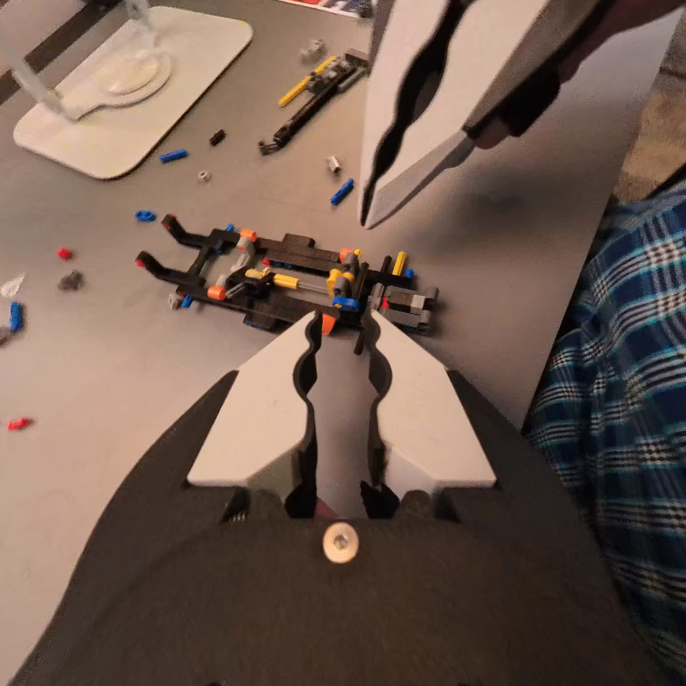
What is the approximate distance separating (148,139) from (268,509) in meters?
0.338

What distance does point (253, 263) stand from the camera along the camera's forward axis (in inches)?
7.99

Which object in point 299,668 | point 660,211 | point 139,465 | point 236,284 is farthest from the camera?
point 236,284

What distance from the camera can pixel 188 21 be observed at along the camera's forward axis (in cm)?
31.4

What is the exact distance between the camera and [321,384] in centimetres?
17.3

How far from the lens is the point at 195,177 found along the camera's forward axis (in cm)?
24.2

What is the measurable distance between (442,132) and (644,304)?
0.106 m

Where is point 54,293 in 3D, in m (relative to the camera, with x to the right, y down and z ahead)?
(-0.220, -0.037, 0.220)

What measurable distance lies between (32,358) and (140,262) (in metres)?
0.108

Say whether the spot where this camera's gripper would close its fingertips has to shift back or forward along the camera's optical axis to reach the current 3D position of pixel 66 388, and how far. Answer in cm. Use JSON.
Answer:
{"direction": "forward", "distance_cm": 4.0}

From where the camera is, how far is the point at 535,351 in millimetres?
164

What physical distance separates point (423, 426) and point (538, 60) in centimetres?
13.0

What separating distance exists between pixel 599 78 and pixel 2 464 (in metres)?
0.502

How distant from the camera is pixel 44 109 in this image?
0.292 m

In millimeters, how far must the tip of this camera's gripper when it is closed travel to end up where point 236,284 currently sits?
79

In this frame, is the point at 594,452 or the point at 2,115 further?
the point at 2,115

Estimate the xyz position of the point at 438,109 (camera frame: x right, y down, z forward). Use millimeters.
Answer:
(40, -99, 122)

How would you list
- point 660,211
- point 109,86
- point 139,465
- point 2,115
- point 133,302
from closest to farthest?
point 139,465
point 660,211
point 133,302
point 109,86
point 2,115

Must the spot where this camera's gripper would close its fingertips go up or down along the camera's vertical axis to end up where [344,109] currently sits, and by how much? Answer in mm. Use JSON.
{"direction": "up", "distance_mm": 185}

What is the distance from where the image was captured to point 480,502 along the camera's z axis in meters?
0.059

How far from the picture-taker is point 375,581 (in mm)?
45

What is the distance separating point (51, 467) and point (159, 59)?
378mm

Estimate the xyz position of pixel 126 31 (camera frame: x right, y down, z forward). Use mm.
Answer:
(-239, -344, 318)

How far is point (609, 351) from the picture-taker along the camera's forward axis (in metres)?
0.136

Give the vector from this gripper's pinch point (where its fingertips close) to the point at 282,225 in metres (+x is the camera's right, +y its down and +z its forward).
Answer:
(-0.045, -0.073, 0.064)

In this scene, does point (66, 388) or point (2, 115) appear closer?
point (66, 388)

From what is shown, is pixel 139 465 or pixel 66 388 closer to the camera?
pixel 139 465
